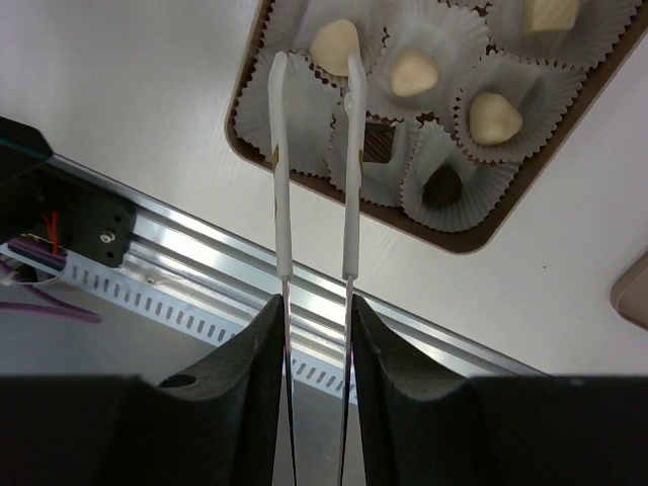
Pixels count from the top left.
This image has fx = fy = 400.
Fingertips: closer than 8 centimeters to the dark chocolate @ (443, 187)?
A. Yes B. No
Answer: B
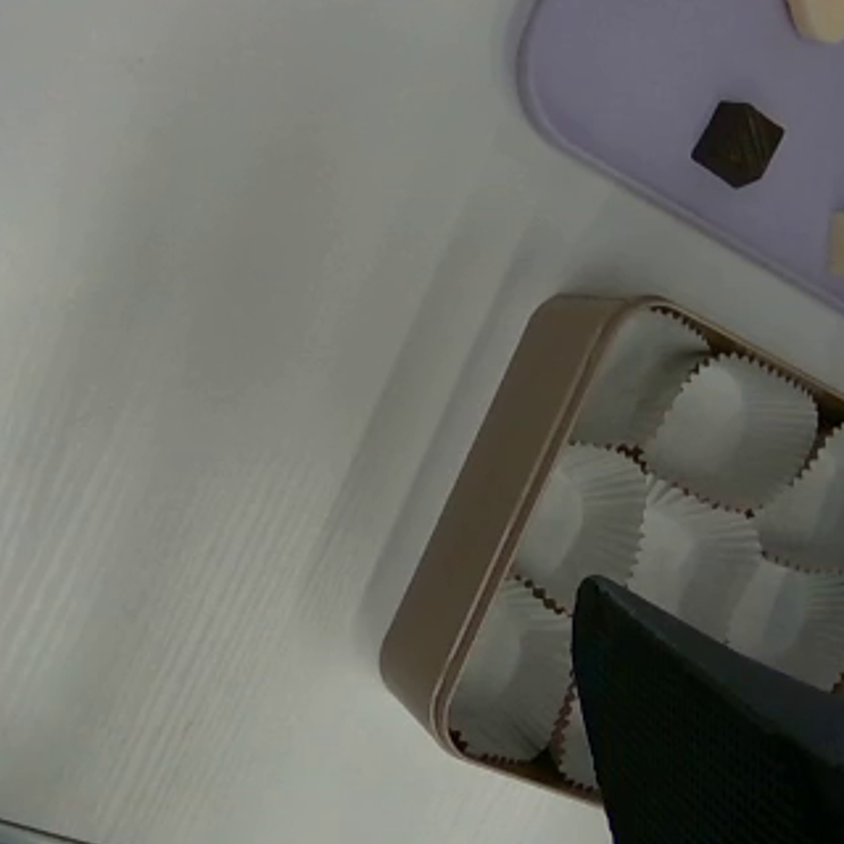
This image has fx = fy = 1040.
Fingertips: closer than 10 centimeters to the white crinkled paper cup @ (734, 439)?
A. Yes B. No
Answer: B
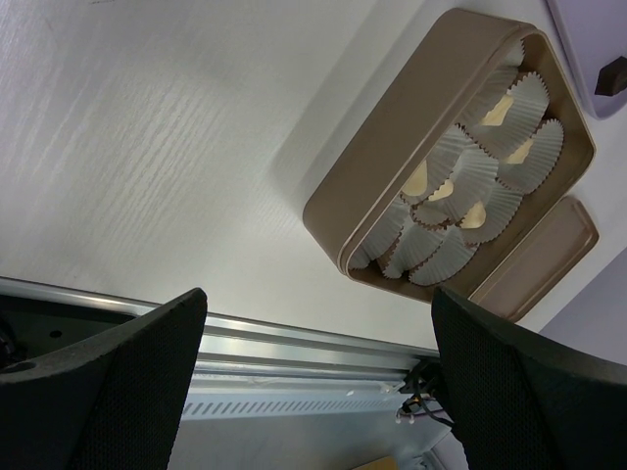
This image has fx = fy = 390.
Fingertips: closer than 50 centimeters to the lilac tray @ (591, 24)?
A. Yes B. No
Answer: A
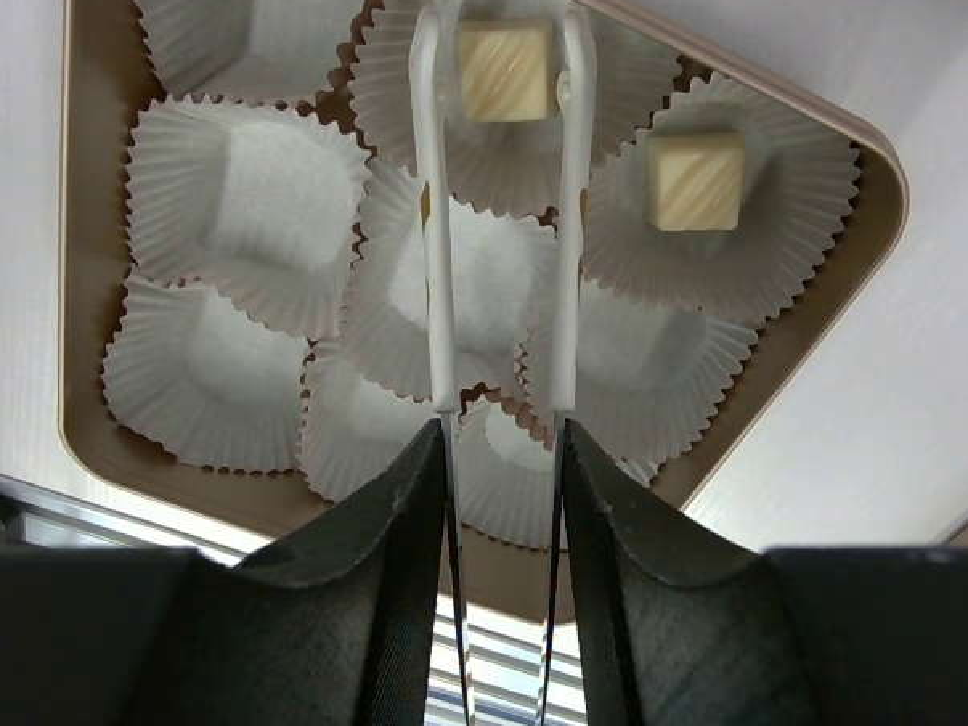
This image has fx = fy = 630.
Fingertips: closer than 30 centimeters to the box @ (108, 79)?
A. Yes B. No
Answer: A
